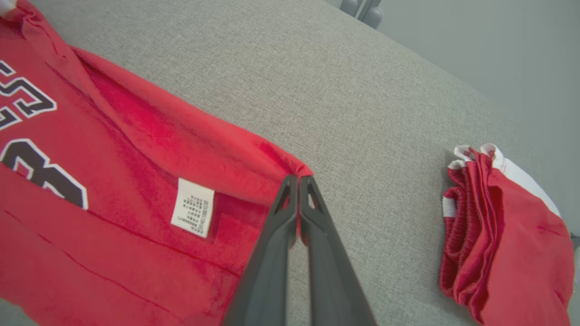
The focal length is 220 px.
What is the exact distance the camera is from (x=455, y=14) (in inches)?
19.00

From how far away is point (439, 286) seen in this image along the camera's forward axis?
0.628 feet

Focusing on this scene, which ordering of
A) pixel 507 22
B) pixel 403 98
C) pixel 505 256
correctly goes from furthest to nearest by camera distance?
pixel 507 22 → pixel 403 98 → pixel 505 256

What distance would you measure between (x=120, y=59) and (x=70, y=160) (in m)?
0.101

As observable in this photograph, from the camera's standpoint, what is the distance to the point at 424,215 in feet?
0.693

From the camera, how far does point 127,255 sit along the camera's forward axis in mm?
145

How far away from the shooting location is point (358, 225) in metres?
0.193

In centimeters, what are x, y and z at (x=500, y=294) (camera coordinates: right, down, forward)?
(15.7, 10.0, 15.6)

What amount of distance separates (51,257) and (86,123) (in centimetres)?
9.9

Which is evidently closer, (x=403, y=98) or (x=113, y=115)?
(x=113, y=115)

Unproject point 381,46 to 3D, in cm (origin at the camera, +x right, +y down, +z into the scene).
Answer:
(12.8, -15.8, 30.4)

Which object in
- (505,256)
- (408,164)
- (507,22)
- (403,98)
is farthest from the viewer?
(507,22)

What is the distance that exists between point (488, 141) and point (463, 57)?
397 mm

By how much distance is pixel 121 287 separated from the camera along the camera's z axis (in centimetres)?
13.9

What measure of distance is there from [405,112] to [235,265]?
0.776 ft

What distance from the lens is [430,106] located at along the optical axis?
0.273m

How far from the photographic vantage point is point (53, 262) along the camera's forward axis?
0.134m

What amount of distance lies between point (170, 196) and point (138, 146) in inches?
1.79

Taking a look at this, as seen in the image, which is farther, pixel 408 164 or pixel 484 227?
pixel 408 164

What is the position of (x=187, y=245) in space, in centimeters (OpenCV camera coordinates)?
(-7.2, 6.0, 15.7)

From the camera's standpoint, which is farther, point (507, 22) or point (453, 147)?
point (507, 22)

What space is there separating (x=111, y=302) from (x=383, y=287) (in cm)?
19.6

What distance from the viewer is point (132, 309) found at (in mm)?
136
